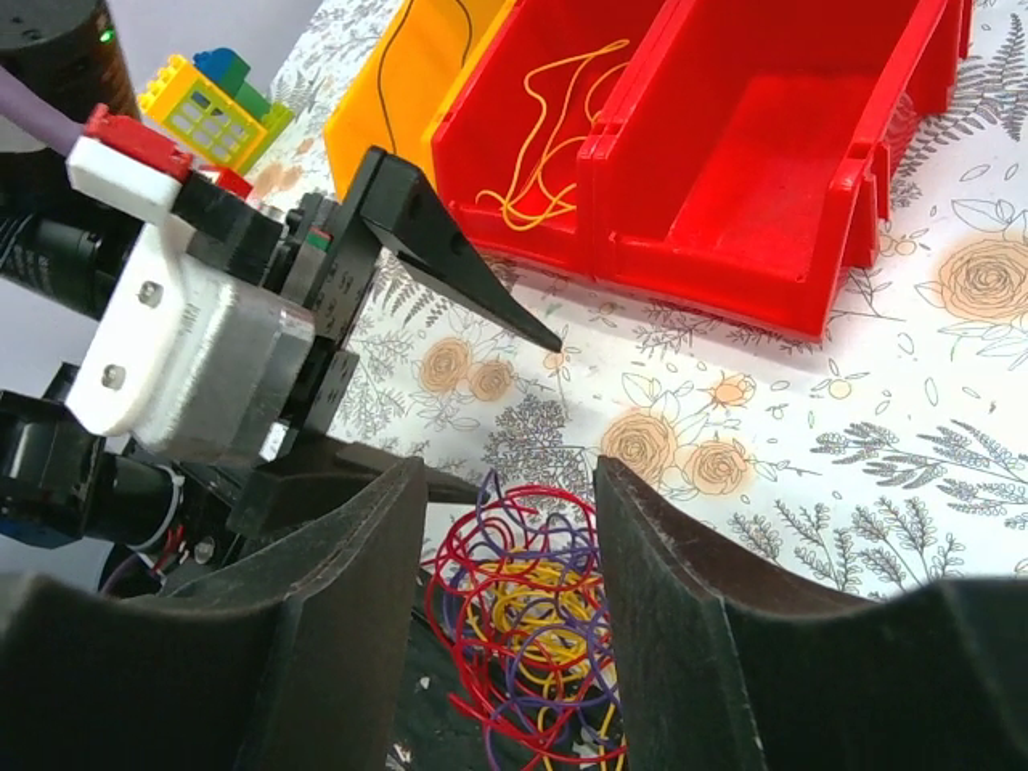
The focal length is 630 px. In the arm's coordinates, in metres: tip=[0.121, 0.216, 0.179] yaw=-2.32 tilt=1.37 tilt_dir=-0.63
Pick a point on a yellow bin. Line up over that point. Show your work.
Yellow bin: pixel (434, 44)
Spot straight below the gripper: (703, 585)
Gap right in the picture ≈ -0.133 m
Gap up in the picture ≈ 0.400 m
Picture right, in the arm's axes = (cos(yaw), sin(yaw)) = (cos(-2.32), sin(-2.32)) = (-0.681, -0.732)
Picture up, in the arm's axes = (-sin(yaw), cos(yaw)) = (0.732, -0.681)
Move = gap right · picture right + gap up · picture up = -0.133 · (-0.681, -0.732) + 0.400 · (0.732, -0.681) = (0.383, -0.175) m
Goal = tip + move = (0.121, 0.216) + (0.383, -0.175) = (0.504, 0.041) m
Length of the move = √(0.383² + (-0.175)²) = 0.421 m
Lined up before the move (within 0.02 m)? 0.421 ≥ 0.02, so no
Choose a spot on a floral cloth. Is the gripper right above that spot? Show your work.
Floral cloth: pixel (861, 458)
Spot straight below the gripper: (703, 585)
Gap right in the picture ≈ 0.074 m
Gap up in the picture ≈ 0.047 m
Picture right, in the arm's axes = (cos(yaw), sin(yaw)) = (cos(-2.32), sin(-2.32)) = (-0.681, -0.732)
Picture up, in the arm's axes = (-sin(yaw), cos(yaw)) = (0.732, -0.681)
Move = gap right · picture right + gap up · picture up = 0.074 · (-0.681, -0.732) + 0.047 · (0.732, -0.681) = (-0.016, -0.086) m
Goal = tip + move = (0.121, 0.216) + (-0.016, -0.086) = (0.105, 0.130) m
Length of the move = √((-0.016)² + (-0.086)²) = 0.087 m
Lined up (within 0.02 m)? 0.087 ≥ 0.02, so no
